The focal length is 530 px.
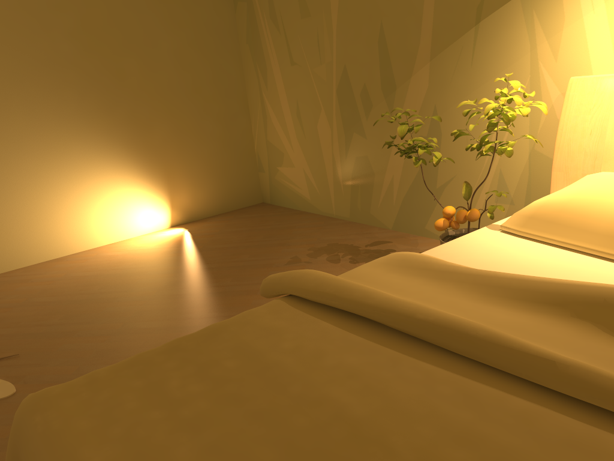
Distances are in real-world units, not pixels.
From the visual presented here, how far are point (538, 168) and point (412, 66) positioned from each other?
94 cm

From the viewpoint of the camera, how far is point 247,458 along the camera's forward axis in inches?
35.4

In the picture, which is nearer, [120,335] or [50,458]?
[50,458]

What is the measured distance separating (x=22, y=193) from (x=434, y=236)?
9.05 ft

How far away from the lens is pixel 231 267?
317 cm

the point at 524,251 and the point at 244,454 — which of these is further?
the point at 524,251

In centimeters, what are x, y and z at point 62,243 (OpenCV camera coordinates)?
(-176, 9, 383)

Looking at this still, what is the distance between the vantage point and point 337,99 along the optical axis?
11.8ft

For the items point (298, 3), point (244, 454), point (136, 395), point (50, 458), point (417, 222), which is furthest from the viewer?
point (298, 3)

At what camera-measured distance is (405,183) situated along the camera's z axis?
10.8ft

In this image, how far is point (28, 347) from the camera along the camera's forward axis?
2.43 m

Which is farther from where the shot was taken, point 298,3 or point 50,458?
point 298,3

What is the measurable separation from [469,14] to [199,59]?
7.59 ft

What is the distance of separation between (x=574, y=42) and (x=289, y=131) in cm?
227

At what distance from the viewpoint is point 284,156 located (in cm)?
431

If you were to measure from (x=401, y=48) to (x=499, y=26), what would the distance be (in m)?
0.64

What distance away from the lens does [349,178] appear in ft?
12.2

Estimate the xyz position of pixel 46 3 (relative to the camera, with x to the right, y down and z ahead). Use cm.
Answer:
(-173, -151, 354)

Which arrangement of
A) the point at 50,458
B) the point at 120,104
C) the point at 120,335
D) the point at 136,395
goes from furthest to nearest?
the point at 120,104 → the point at 120,335 → the point at 136,395 → the point at 50,458

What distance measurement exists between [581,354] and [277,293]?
0.81 meters

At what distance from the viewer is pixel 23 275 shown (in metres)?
3.51

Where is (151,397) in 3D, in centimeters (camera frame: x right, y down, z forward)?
(-33, 35, 112)

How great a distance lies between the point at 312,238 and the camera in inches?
140
